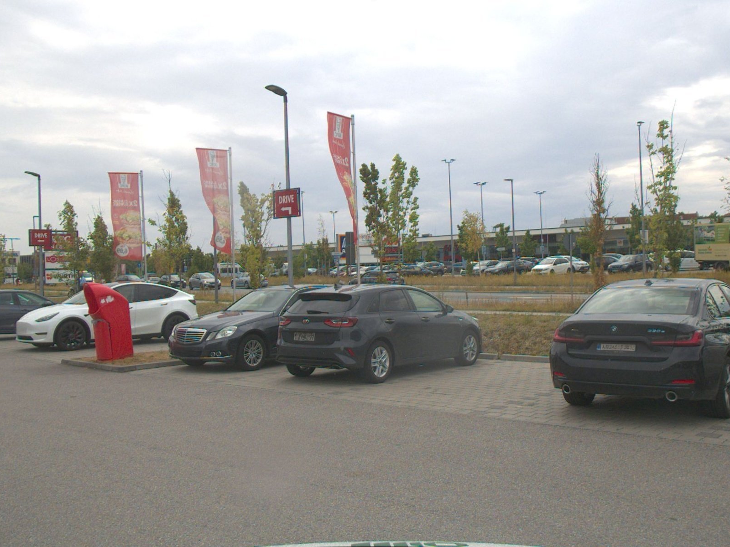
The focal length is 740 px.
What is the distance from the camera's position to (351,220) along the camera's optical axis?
886 inches

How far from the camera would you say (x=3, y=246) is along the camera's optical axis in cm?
6415

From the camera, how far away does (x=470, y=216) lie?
5623 cm

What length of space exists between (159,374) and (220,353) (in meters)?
1.25

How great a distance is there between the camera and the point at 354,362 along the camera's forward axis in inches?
427

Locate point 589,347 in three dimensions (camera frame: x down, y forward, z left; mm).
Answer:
(761, 7943, -2423)

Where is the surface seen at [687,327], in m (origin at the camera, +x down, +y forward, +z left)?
(0.52, 7.39, -3.24)

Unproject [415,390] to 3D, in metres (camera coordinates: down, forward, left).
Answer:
(1.57, 10.38, -0.71)

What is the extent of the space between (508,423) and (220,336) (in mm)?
6543

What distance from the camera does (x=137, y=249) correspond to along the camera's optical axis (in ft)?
114

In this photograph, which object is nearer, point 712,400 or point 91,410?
point 712,400

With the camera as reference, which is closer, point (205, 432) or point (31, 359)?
point (205, 432)

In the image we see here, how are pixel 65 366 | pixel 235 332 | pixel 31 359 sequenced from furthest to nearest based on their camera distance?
pixel 31 359
pixel 65 366
pixel 235 332

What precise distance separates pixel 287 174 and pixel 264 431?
1087cm

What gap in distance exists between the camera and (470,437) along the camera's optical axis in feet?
23.8

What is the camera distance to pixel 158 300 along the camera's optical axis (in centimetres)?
1991

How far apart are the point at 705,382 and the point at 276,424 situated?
14.6 feet

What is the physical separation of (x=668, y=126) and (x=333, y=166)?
9.77 meters

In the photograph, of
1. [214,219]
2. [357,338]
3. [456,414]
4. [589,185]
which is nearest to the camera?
[456,414]

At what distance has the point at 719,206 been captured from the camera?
4250cm

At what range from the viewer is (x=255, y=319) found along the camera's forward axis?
13338 millimetres

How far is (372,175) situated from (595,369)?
2616 centimetres
